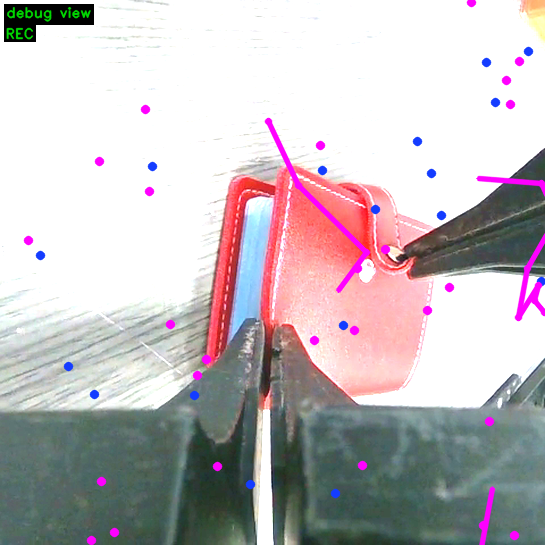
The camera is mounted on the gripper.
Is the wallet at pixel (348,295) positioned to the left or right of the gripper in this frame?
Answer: Right
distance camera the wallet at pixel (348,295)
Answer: Around 0.169 m
